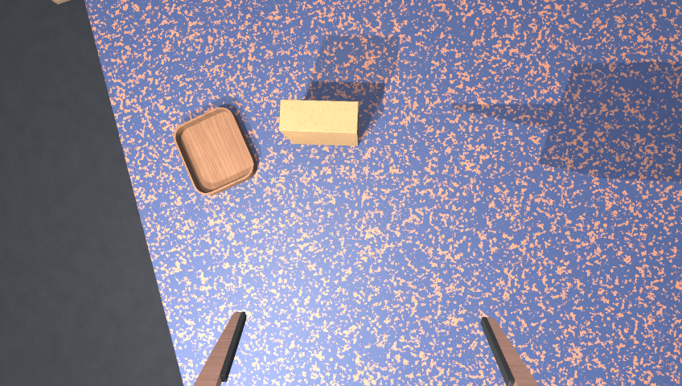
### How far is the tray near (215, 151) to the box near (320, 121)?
Straight-line distance, the tray near (215, 151) to the box near (320, 121): 0.192 m.

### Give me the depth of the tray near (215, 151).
The camera's distance to the tray near (215, 151) comes out to 0.498 m.

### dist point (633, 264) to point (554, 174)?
The distance of point (633, 264) from point (554, 174) is about 0.162 m.

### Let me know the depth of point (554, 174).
The z-distance from the camera to point (554, 174) is 0.471 m.

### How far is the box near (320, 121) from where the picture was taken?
The z-distance from the camera to the box near (320, 121) is 0.398 m.

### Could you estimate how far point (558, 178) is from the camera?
The z-distance from the camera to point (558, 178) is 0.470 m.

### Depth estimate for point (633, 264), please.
Relative to the camera, point (633, 264) sits at a depth of 0.461 m.

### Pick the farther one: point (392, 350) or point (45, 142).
Comparing how far point (392, 350) and point (45, 142) are from the camera, the farther is point (45, 142).

